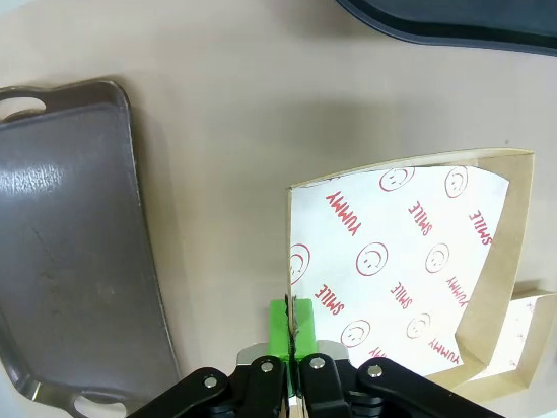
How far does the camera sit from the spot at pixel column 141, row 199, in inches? About 12.5 in.
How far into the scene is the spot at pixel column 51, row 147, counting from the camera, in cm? Its depth is about 30.9 cm.
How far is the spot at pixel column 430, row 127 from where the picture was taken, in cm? Its depth is about 29.3 cm.
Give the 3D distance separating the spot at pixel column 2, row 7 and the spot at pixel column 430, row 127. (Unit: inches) approx 17.9 in
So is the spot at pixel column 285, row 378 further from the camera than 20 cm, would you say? no
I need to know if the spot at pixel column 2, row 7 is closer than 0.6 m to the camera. yes
